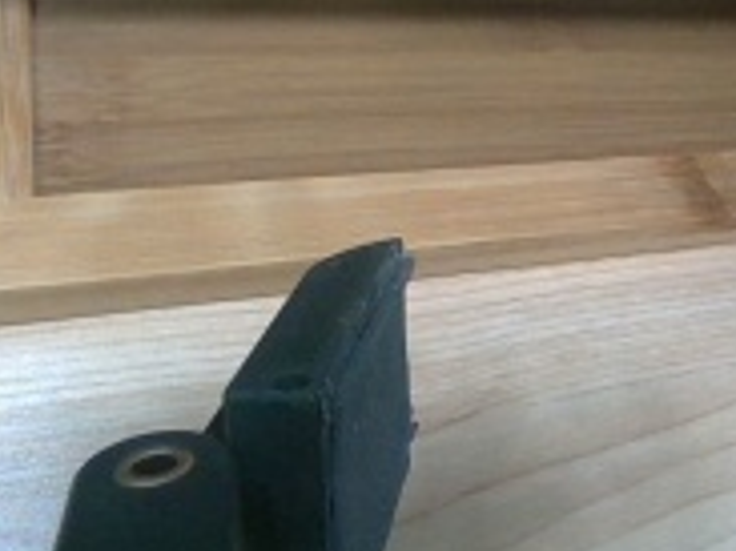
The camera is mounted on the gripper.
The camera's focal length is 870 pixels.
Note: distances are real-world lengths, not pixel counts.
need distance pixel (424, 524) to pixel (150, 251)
0.066 m
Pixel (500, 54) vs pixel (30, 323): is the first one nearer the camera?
Nope
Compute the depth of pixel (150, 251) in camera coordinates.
0.158 m
